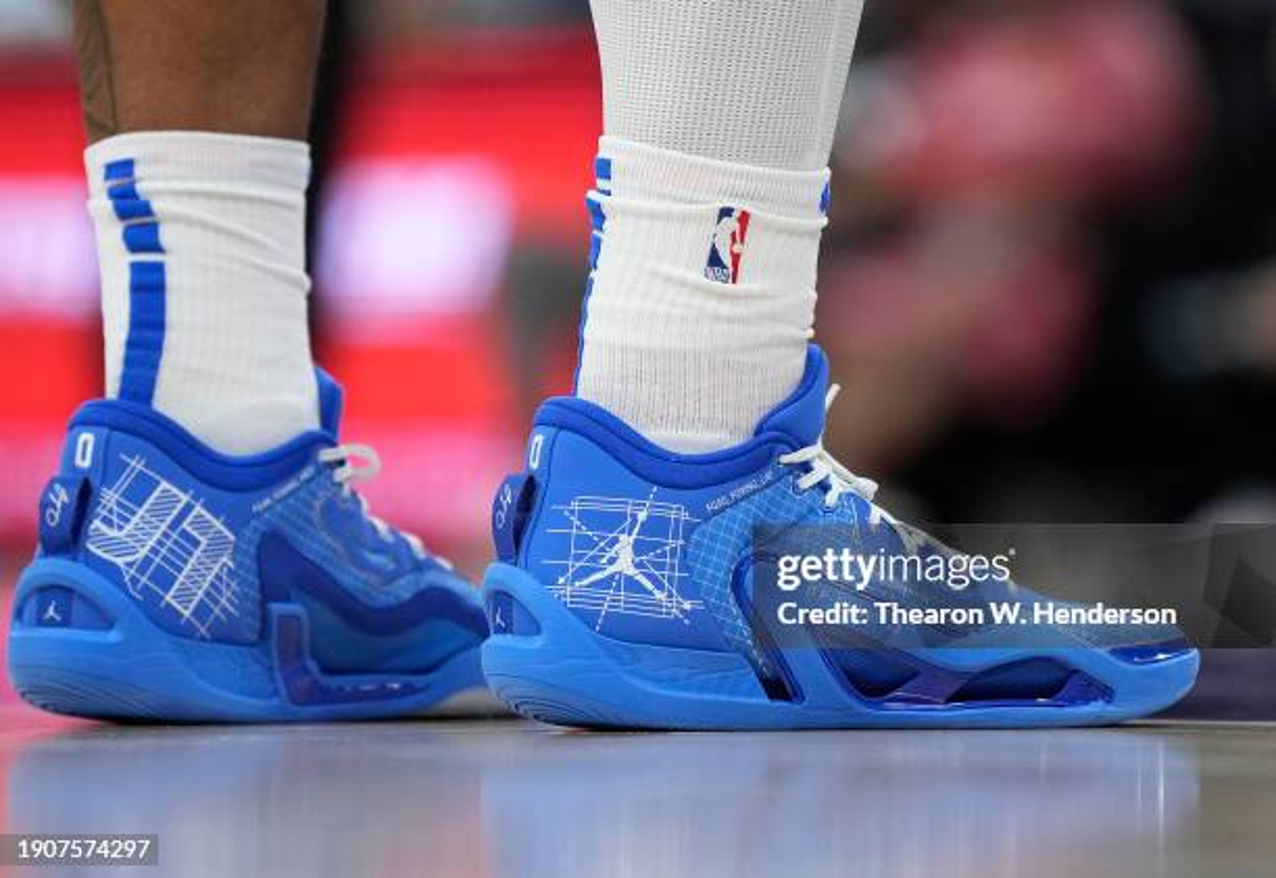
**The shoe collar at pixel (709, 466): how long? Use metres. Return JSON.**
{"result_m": 0.12}

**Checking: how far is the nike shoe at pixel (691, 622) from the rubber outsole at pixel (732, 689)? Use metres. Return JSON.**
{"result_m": 0.03}

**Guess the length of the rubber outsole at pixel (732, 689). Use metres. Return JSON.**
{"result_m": 0.30}

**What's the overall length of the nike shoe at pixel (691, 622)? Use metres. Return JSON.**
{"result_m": 0.31}

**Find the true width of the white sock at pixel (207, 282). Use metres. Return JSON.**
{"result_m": 0.10}

